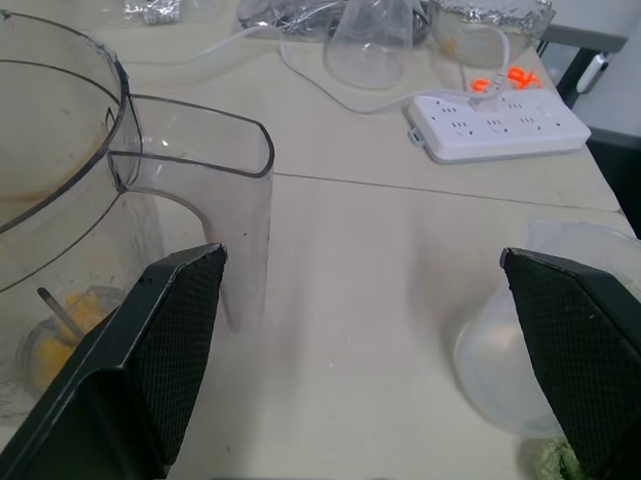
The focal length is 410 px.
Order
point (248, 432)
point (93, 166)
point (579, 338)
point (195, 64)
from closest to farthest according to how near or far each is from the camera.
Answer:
point (579, 338), point (93, 166), point (248, 432), point (195, 64)

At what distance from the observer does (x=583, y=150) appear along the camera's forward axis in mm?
452

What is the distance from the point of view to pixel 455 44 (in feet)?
1.670

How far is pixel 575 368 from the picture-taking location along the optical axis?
7.3 centimetres

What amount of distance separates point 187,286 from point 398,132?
0.385 metres

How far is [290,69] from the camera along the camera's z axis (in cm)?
47.5

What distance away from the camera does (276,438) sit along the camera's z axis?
236 mm

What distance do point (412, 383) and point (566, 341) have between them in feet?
0.674

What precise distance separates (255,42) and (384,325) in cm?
39.8

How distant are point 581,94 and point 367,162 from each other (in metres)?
0.709

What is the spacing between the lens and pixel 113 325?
0.062 metres

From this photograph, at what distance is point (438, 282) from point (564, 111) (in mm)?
285

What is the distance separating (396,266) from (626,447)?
26.2cm

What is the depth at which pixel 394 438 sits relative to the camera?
0.801 feet

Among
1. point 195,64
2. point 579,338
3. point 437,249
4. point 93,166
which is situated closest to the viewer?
point 579,338

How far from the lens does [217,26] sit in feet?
1.709

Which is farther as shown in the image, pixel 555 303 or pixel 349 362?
pixel 349 362

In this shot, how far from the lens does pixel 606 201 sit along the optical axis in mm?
405

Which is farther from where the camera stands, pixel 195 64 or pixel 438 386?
pixel 195 64

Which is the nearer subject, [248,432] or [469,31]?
[248,432]

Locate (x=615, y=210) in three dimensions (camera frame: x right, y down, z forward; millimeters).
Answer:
(288, -29, 399)

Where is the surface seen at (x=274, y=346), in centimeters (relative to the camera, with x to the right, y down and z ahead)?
(-3.0, 7.0, 27.0)

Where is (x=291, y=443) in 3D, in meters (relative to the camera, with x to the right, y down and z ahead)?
(-0.017, 0.118, 0.235)
